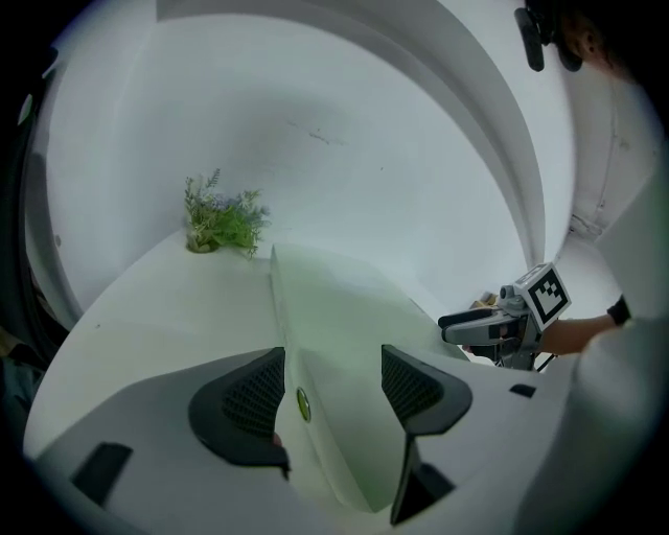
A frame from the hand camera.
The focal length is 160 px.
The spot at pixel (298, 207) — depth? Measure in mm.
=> 368 mm
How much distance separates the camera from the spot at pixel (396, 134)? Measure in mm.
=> 318 mm
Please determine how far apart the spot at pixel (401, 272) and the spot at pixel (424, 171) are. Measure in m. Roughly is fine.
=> 0.36 m
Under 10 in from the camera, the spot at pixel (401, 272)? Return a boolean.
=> False
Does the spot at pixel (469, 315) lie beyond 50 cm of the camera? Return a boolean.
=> False
